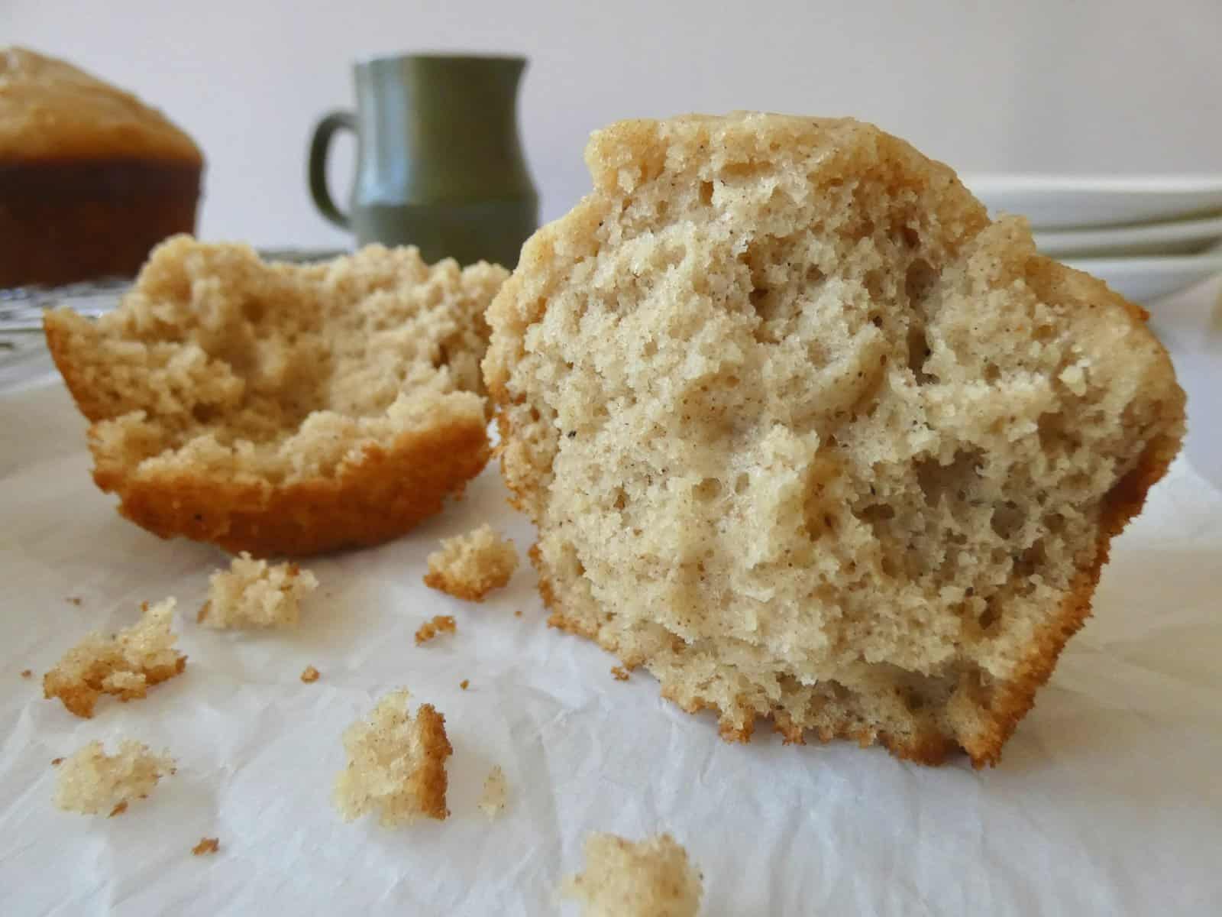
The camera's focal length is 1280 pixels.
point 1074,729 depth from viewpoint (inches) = 5
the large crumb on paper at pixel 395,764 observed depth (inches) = 5
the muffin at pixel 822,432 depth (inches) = 5
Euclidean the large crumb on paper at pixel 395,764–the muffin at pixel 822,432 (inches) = 2
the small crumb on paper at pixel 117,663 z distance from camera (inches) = 6
